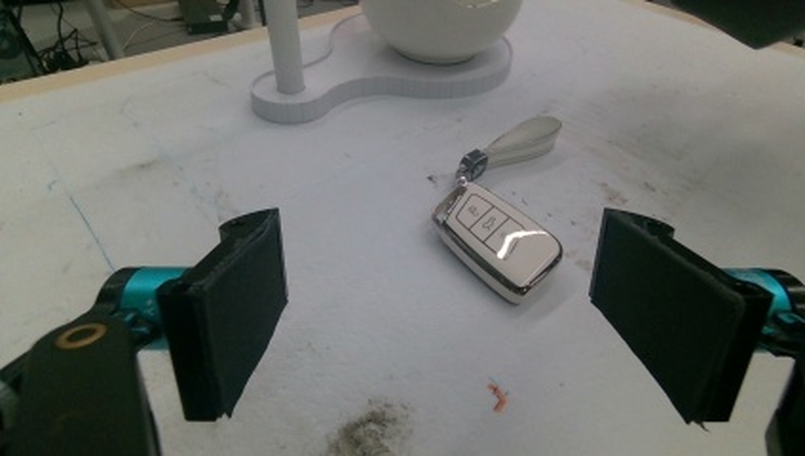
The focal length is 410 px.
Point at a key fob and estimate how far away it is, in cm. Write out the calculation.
Position in the image: (509, 251)
Opposite edges: (449, 197), (541, 279)
Span in pixels = sqrt((541 - 449)^2 + (279 - 197)^2) = 123 px
Actual span: about 6.3 cm
Distance from the camera = focal length * actual span / span in pixels = 410 * 6.3 / 123 = 21.0 cm
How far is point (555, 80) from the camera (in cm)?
37.2
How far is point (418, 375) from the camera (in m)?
0.172
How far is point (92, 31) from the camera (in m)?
1.634
